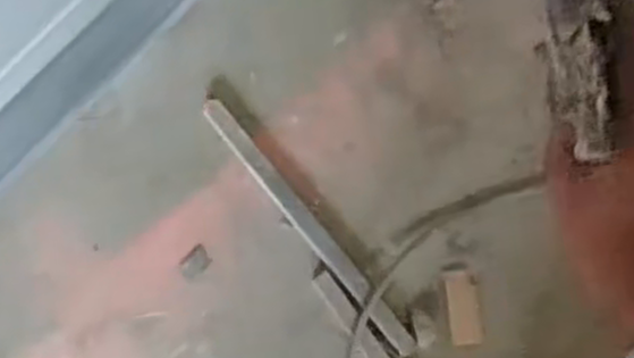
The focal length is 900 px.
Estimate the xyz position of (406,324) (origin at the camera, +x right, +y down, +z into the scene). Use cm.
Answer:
(8.7, 14.4, 90.8)

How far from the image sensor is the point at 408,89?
0.967 meters

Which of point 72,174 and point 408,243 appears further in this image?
point 408,243

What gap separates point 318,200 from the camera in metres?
0.901

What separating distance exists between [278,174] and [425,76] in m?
0.193

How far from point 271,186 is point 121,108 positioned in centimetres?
16.6

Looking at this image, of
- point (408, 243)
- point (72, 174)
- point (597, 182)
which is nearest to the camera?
point (597, 182)

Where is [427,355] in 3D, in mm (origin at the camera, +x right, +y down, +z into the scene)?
(107, 175, 914)

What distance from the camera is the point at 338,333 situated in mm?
895

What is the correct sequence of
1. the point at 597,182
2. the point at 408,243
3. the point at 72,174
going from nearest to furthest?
the point at 597,182
the point at 72,174
the point at 408,243

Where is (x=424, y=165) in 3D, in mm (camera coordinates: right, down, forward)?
(107, -13, 936)

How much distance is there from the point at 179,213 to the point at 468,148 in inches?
12.02

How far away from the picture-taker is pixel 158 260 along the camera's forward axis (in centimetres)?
87.7

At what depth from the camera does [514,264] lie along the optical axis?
0.946 metres

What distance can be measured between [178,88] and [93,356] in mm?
274

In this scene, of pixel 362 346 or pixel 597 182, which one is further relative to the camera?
pixel 362 346

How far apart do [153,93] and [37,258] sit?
0.628 ft

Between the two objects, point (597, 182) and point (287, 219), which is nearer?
point (597, 182)

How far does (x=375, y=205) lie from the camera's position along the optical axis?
2.999ft

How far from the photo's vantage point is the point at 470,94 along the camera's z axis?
3.134ft

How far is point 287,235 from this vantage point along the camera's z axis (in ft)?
2.943

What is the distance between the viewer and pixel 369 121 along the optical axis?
3.001 feet

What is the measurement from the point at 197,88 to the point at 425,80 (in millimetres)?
247
